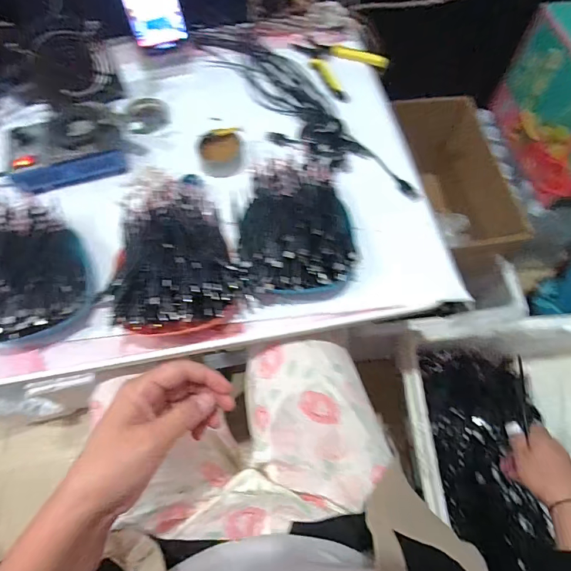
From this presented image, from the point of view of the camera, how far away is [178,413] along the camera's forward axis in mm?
291

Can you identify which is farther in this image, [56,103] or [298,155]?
[56,103]

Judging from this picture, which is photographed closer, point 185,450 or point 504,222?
point 185,450

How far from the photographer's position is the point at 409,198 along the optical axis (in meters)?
0.513

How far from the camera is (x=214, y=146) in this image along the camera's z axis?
0.531 meters

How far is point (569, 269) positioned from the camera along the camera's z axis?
0.752m

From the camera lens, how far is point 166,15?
1.952 feet

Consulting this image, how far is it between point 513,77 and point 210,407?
0.976 metres

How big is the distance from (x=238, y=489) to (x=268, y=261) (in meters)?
0.276

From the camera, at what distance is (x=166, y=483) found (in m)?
0.436

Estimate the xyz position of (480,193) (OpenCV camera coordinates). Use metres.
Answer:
(0.397, -0.187, 0.780)

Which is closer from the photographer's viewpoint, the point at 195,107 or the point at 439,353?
the point at 195,107

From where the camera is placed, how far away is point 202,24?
0.668 m

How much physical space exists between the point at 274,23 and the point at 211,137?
0.319m

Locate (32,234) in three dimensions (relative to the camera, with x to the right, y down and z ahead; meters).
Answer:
(-0.291, -0.059, 0.441)

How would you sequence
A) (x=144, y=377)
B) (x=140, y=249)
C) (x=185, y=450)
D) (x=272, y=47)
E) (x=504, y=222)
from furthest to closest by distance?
(x=504, y=222)
(x=272, y=47)
(x=185, y=450)
(x=140, y=249)
(x=144, y=377)

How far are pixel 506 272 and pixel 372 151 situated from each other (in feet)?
1.364

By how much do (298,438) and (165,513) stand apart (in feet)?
0.549

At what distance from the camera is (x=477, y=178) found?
0.778 m

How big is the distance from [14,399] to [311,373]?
72.2 cm

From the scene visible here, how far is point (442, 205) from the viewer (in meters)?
0.984

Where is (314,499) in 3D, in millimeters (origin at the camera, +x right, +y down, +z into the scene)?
(32, 236, 424)

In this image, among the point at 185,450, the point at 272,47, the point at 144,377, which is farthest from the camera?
the point at 272,47
